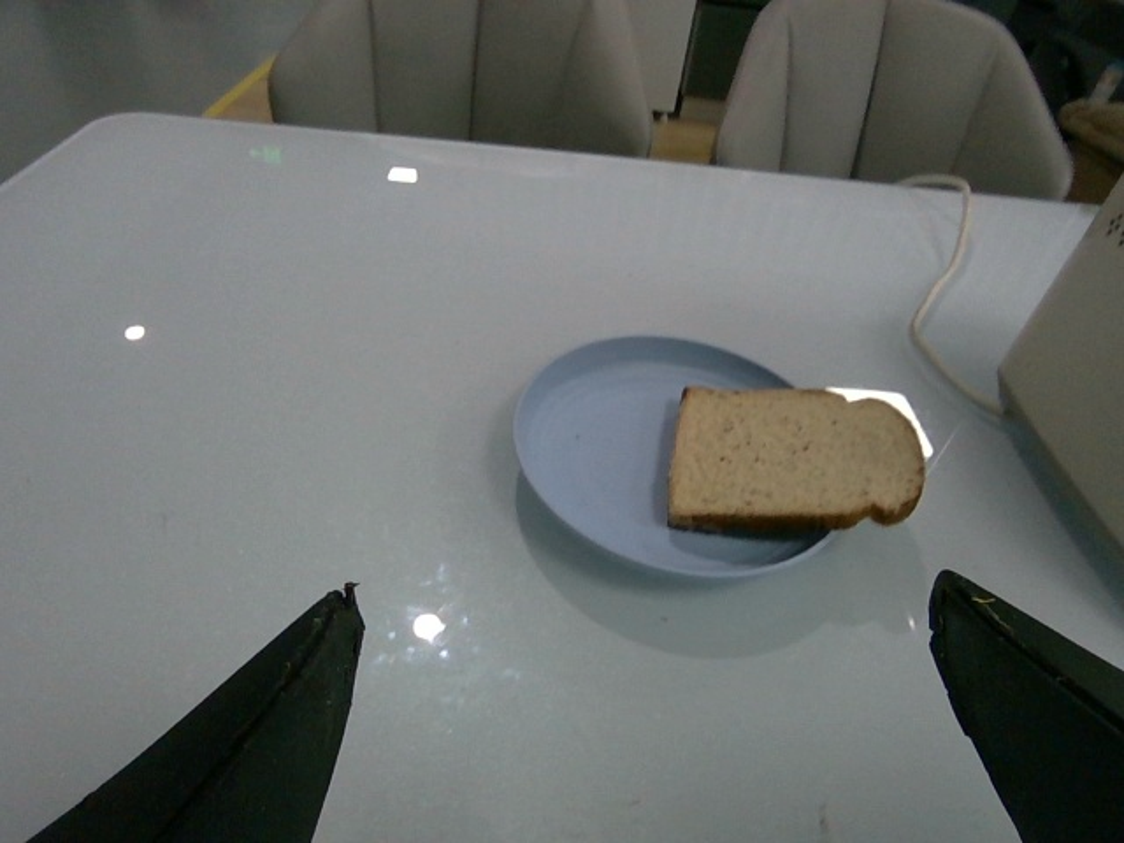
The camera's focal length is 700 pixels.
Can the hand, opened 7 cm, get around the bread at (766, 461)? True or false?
false
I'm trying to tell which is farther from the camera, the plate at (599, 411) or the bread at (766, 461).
the plate
